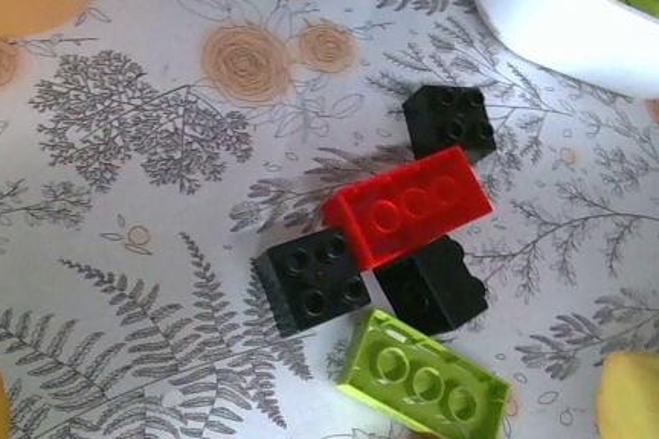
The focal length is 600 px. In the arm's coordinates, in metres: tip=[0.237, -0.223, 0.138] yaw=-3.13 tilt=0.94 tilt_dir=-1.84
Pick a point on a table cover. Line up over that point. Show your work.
Table cover: pixel (25, 217)
Going straight down, the gripper lands at: (169, 422)
Gap right in the image ≈ -0.055 m
Gap up in the image ≈ 0.066 m
Image right, in the arm's axes = (cos(yaw), sin(yaw)) = (cos(-3.13), sin(-3.13)) = (-1.000, -0.012)
Image up, in the arm's axes = (-sin(yaw), cos(yaw)) = (0.012, -1.000)
Move = gap right × image right + gap up × image up = -0.055 × (-1.000, -0.012) + 0.066 × (0.012, -1.000) = (0.056, -0.065) m
Goal = tip + move = (0.237, -0.223) + (0.056, -0.065) = (0.293, -0.288) m
Length of the move = √(0.056² + (-0.065)²) = 0.086 m
Lined up already (within 0.02 m)? 0.086 ≥ 0.02, so no
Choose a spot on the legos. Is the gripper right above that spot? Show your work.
Legos: pixel (406, 205)
Going straight down, the gripper lands at: (169, 422)
Gap right in the image ≈ 0.084 m
Gap up in the image ≈ 0.079 m
Image right, in the arm's axes = (cos(yaw), sin(yaw)) = (cos(-3.13), sin(-3.13)) = (-1.000, -0.012)
Image up, in the arm's axes = (-sin(yaw), cos(yaw)) = (0.012, -1.000)
Move = gap right × image right + gap up × image up = 0.084 × (-1.000, -0.012) + 0.079 × (0.012, -1.000) = (-0.083, -0.080) m
Goal = tip + move = (0.237, -0.223) + (-0.083, -0.080) = (0.154, -0.303) m
Length of the move = √((-0.083)² + (-0.080)²) = 0.115 m
Lined up (within 0.02 m)? 0.115 ≥ 0.02, so no
